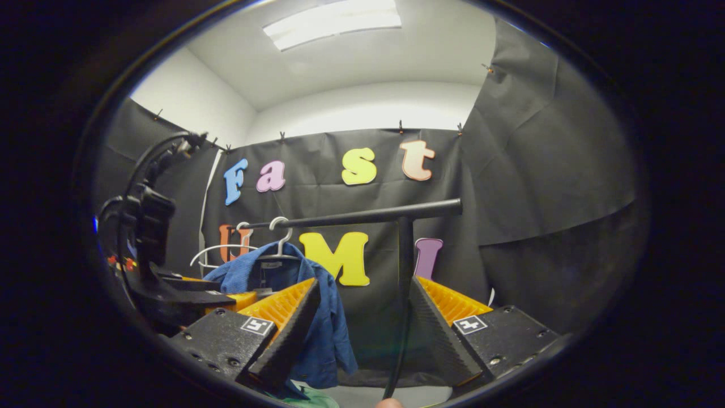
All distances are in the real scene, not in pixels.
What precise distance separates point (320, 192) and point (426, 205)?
0.818m

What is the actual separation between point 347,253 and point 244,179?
892 mm

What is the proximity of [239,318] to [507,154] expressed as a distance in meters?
0.819

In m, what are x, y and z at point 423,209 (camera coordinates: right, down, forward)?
(0.070, 0.001, 0.200)

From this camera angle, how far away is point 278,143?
1.098 m

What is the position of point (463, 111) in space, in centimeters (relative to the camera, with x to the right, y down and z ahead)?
(101.1, -110.8, 137.0)

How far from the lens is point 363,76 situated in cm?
167.3

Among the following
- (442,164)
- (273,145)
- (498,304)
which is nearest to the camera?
(498,304)

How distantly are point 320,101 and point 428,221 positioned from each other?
2.002 m

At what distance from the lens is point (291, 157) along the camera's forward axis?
104.0 centimetres

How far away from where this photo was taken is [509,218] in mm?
512

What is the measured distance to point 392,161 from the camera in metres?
0.955

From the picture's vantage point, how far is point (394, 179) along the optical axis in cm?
91.5

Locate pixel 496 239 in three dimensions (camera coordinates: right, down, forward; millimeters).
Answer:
(549, 145, 586)

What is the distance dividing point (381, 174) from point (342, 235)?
40.8 centimetres

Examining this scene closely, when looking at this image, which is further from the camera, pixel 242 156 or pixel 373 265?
pixel 242 156

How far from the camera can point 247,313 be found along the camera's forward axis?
0.239 ft

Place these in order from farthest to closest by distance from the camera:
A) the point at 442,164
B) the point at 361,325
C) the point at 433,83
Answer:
the point at 433,83 > the point at 442,164 > the point at 361,325

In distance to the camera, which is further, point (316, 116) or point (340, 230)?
point (316, 116)

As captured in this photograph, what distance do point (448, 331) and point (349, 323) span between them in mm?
881

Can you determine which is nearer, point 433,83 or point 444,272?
point 444,272

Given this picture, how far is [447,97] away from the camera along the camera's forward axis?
146.5 cm

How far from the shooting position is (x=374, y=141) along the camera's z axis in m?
1.026
